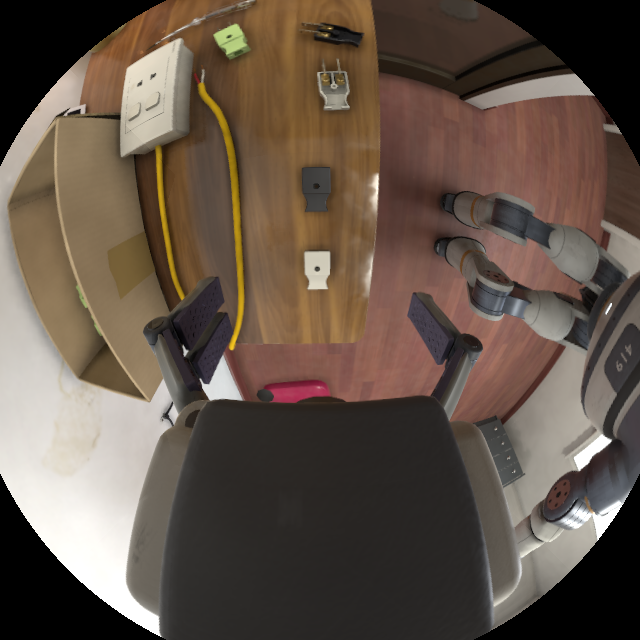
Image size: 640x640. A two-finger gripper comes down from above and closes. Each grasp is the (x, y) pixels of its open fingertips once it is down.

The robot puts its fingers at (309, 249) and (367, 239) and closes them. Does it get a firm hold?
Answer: No

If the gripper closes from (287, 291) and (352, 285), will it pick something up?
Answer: No

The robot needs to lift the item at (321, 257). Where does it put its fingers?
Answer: [[295, 270], [340, 270]]

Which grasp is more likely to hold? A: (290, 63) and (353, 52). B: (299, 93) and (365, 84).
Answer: B

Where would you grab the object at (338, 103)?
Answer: [[305, 90], [360, 89]]

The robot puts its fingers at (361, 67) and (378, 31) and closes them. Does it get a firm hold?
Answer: No

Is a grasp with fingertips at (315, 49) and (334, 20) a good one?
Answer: Yes

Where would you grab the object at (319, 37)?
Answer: [[322, 49], [337, 22]]

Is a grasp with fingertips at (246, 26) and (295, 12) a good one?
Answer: No

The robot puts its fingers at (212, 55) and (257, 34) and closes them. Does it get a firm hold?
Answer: Yes

